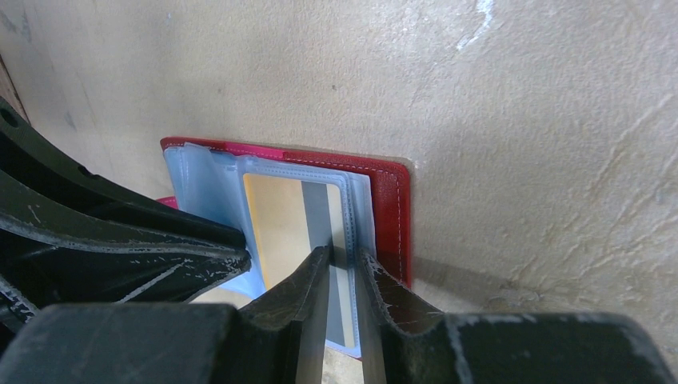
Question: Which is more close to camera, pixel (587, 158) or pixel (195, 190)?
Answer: Pixel (587, 158).

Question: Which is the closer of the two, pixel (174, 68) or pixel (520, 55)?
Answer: Pixel (520, 55).

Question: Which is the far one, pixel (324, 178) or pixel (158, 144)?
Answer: Pixel (158, 144).

